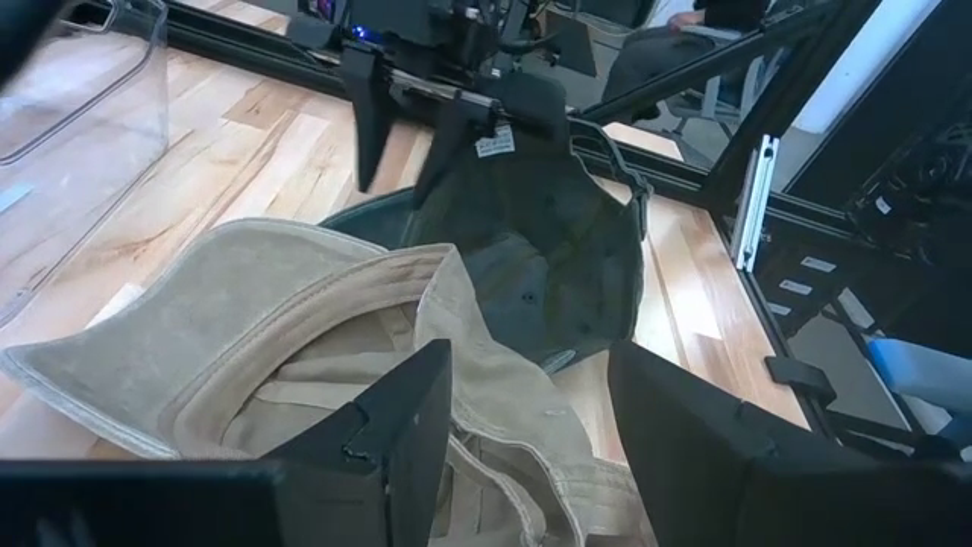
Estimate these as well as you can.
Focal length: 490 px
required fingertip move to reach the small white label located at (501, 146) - left by 0.001 meters, up by 0.020 meters, forward by 0.313 meters
